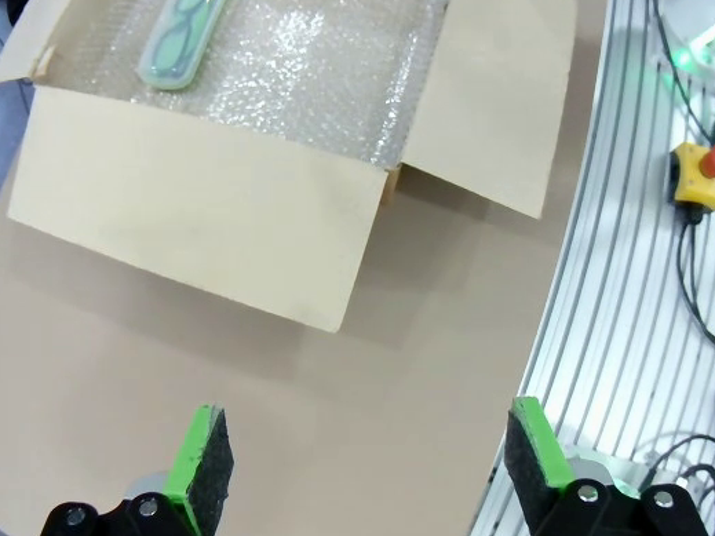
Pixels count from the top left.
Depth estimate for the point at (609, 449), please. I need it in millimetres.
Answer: 561 millimetres
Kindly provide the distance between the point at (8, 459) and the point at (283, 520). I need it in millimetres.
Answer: 316 millimetres
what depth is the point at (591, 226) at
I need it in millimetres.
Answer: 611 millimetres
